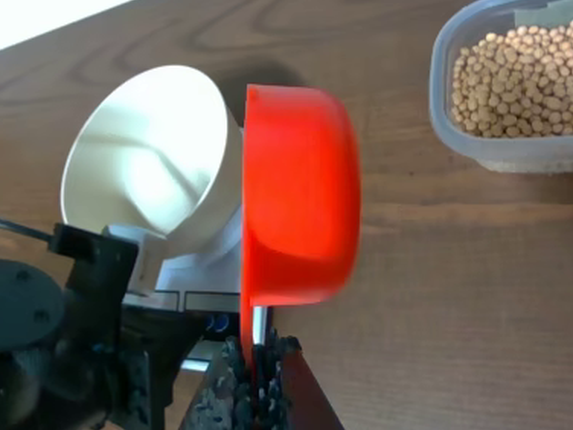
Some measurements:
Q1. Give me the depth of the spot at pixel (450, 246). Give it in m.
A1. about 0.362m

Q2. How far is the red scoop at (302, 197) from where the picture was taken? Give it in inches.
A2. about 3.6in

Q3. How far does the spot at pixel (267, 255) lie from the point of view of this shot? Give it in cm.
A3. about 9.1cm

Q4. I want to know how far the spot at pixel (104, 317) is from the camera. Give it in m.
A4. about 0.299m

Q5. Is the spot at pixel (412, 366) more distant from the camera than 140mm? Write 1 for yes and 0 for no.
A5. 1

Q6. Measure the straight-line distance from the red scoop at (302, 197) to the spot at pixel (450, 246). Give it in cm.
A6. about 29.3cm

